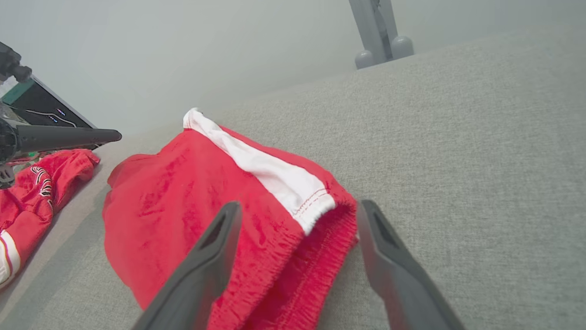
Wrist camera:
1. What's the z-distance of the grey post located at (x=368, y=9) from the camera? No need to be exact. Answer in a sentence.
It's roughly 54 cm from the lens.
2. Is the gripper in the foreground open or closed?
The gripper in the foreground is open.
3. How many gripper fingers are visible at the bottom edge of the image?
Two gripper fingers are visible at the bottom edge of the image.
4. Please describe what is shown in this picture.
The picture shows a red piece of fabric with a white band lying on a grey textured surface, with two dark gripper fingers in the foreground, more red fabric at the left and parts of other equipment near the edges.
